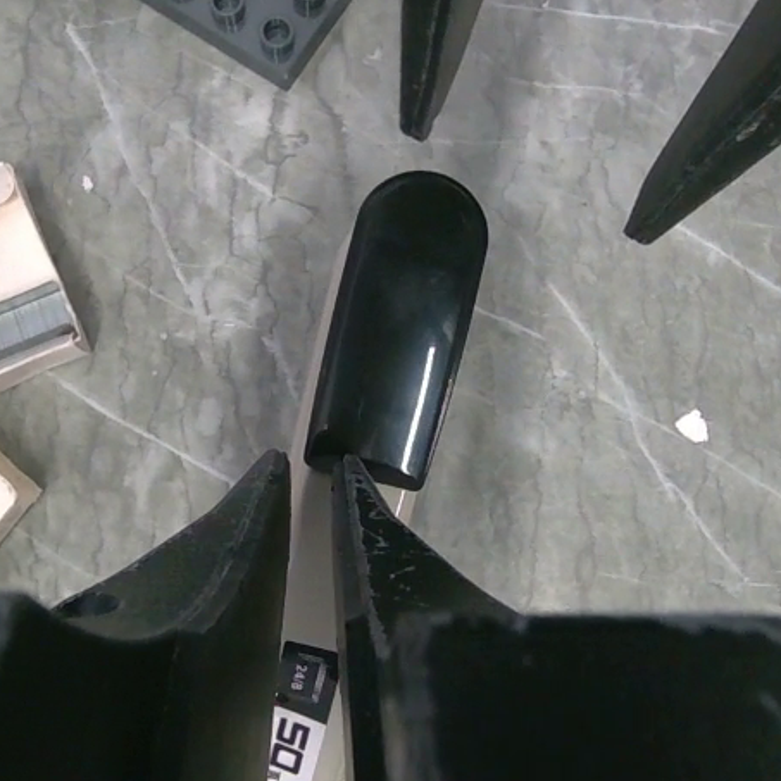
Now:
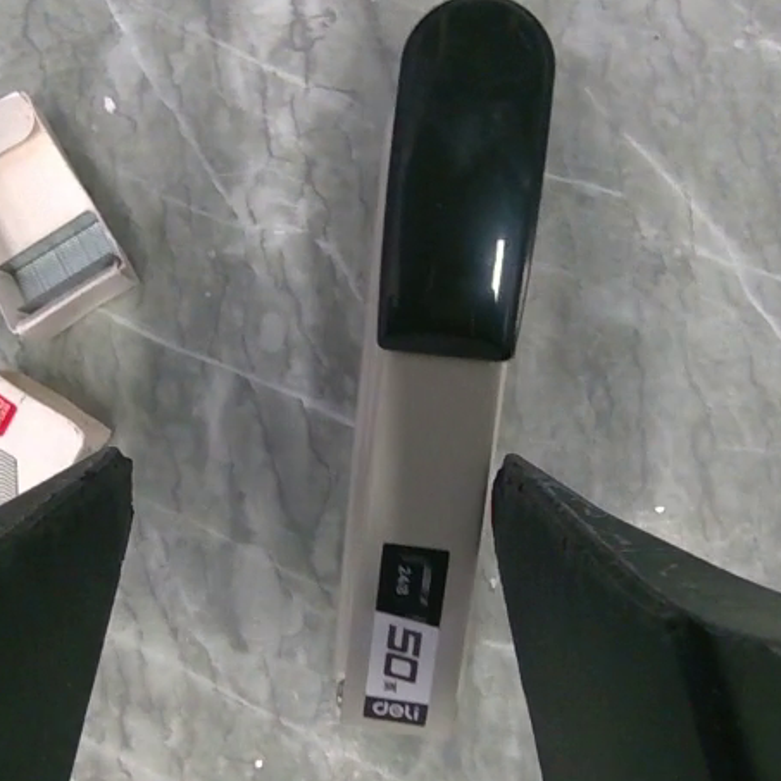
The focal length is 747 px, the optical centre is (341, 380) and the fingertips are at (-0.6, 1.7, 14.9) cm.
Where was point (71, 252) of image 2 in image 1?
[30, 316]
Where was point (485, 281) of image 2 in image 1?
[405, 422]
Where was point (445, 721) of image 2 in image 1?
out of view
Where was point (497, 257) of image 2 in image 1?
[418, 402]
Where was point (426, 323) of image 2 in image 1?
[349, 448]
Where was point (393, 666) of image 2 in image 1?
[280, 756]
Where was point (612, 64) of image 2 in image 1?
[545, 221]
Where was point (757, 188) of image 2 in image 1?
[656, 347]
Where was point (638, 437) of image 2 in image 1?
[530, 555]
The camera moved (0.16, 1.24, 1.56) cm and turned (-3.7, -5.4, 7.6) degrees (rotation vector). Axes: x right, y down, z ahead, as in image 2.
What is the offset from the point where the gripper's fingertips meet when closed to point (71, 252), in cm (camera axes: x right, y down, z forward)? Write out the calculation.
Same point in image 1: (30, 316)
Lens distortion: small
With the camera's turn undone = (30, 316) rotated by (3.7, 5.4, -7.6) degrees = (99, 306)
Parallax in y = 306 - 252 = 54 px
Pixels from centre = 306 - 380 = -74 px
Depth = (focal length * move down - pixels from centre * move ahead) / parallax = (747 * 1.24 - (-74) * 1.56) / 54 = (926.28 - (-115.44)) / 54 = 1041.72 / 54 = 19.3 cm
Right of the camera = (x - centre x) * depth / focal length = (71 - 341) * 19.3 / 747 = -7.0 cm
Down from the camera = (y - centre y) * depth / focal length = (252 - 380) * 19.3 / 747 = -3.3 cm
Offset = (right, down, depth) - fingertips = (-7.0, -3.3, 19.3) - (-0.6, 1.7, 14.9) = (-6.4, -5.0, 4.4) cm
Would closing now pinch that exact spot? no
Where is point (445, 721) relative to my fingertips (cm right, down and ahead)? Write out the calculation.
Same point in image 1: out of view, so can't triangulate
Depth ≈ 15.2 cm
Right of the camera = (x - centre x) * depth / focal length = (445 - 341) * 15.2 / 747 = 2.1 cm
Down from the camera = (y - centre y) * depth / focal length = (721 - 380) * 15.2 / 747 = 6.9 cm
Offset = (right, down, depth) - fingertips = (2.1, 6.9, 15.2) - (-0.6, 1.7, 14.9) = (2.7, 5.2, 0.3) cm
Would closing now pinch that exact spot? no
